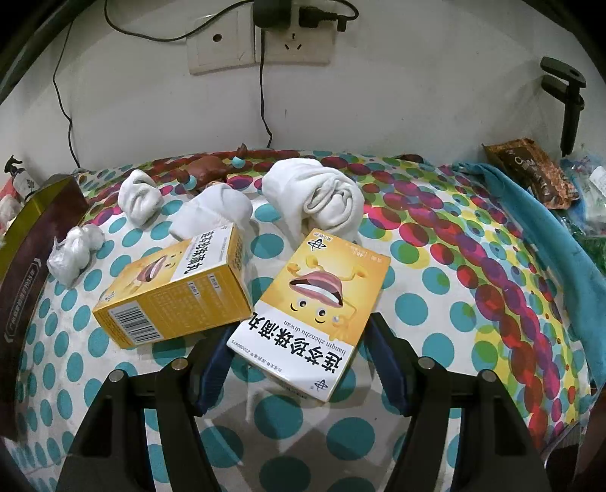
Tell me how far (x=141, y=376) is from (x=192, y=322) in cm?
3.4

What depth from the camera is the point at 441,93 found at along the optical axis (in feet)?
0.652

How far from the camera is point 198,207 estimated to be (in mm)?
135

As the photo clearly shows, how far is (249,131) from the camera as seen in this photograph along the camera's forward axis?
0.263 meters

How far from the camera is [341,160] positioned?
258 millimetres

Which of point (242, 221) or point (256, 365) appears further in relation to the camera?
point (242, 221)

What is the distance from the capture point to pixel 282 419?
0.095 m

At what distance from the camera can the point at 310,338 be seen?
0.095m

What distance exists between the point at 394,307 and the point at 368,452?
0.089m

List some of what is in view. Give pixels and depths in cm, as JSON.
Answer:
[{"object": "flat yellow carton", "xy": [314, 315], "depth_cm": 10.2}]

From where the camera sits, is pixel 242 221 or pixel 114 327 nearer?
pixel 114 327

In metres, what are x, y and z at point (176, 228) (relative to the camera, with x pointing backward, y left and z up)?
(-0.138, 0.084, 0.019)

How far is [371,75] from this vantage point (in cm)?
19.9

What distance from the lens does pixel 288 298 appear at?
4.22 inches

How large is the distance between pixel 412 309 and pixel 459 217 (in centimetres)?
13.4

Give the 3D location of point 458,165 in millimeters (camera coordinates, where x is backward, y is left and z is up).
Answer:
(-265, -227, 132)

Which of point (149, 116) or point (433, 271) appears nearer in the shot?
point (433, 271)

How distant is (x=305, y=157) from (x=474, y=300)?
0.765 feet
